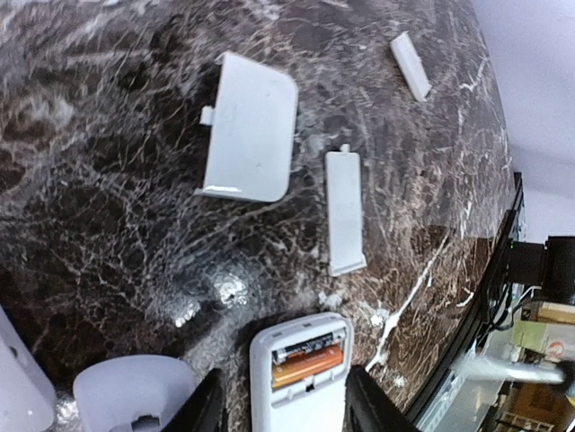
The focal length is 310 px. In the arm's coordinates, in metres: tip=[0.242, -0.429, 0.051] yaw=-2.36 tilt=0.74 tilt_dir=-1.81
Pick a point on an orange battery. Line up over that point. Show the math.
Orange battery: pixel (298, 368)
Going straight down, the gripper lands at: (231, 341)
Offset right in the picture: about 0.025 m
Offset up in the picture: about -0.016 m
Picture right, in the arm's axes = (cos(yaw), sin(yaw)) = (cos(-2.36), sin(-2.36)) = (-0.710, -0.704)
Picture up, in the arm's axes = (-sin(yaw), cos(yaw)) = (0.704, -0.710)
Move = offset right * picture right + offset up * picture up = 0.025 * (-0.710, -0.704) + (-0.016) * (0.704, -0.710) = (-0.029, -0.006) m
Goal = tip + move = (0.242, -0.429) + (-0.029, -0.006) = (0.213, -0.435) m
Length of the move = sqrt((-0.029)^2 + (-0.006)^2) = 0.030 m
Lined up already (within 0.02 m)? 0.030 >= 0.02, so no
